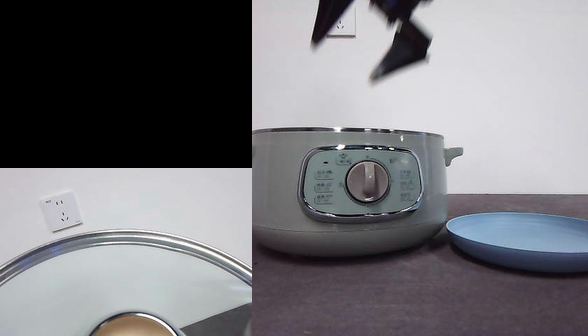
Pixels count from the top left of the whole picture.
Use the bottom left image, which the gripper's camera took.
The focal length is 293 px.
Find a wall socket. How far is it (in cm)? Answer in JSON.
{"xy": [61, 211], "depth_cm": 69.2}
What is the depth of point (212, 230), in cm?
95.0
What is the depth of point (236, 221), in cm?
96.3
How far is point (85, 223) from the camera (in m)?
0.76
